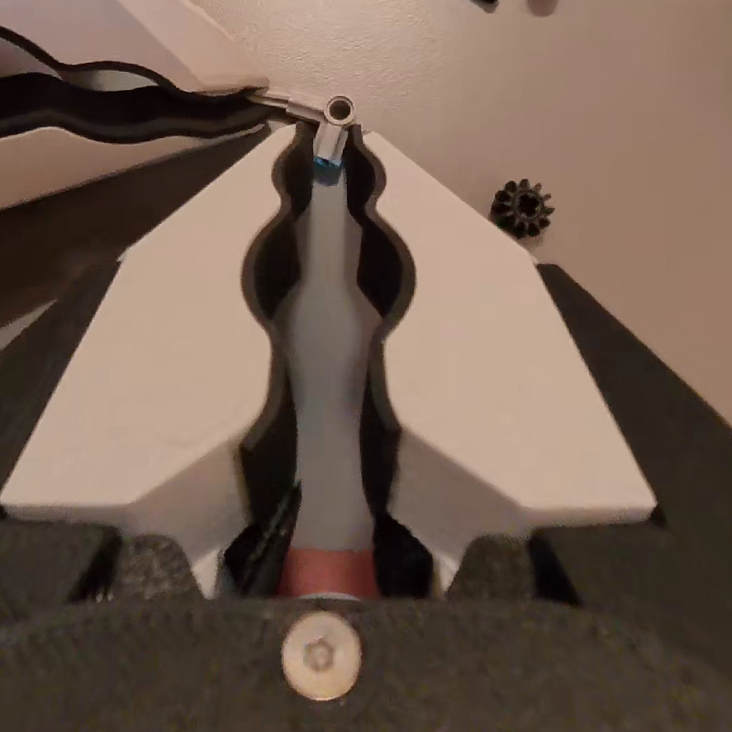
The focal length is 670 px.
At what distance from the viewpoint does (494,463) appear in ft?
0.240

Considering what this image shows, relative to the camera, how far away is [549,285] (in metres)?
0.092

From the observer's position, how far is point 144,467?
70 mm

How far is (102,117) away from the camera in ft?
0.383

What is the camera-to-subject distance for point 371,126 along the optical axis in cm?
14.8

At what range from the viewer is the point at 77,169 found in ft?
0.389

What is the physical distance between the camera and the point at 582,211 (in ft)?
0.502

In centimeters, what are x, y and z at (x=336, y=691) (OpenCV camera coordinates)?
(-0.2, 2.3, 5.7)

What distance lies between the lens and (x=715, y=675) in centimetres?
6.1

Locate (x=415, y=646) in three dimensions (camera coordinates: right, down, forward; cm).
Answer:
(0.3, 2.0, 5.7)

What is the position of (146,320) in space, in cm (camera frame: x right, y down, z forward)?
(-2.8, -0.6, 8.3)

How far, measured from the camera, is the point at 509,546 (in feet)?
0.219
